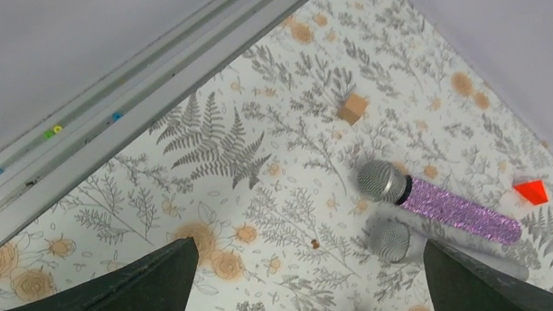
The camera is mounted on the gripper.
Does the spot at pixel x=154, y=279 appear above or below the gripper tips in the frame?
Below
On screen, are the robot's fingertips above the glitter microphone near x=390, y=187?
No
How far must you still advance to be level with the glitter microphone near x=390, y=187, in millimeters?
~213mm
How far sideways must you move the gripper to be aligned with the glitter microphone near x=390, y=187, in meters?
Right 0.089m
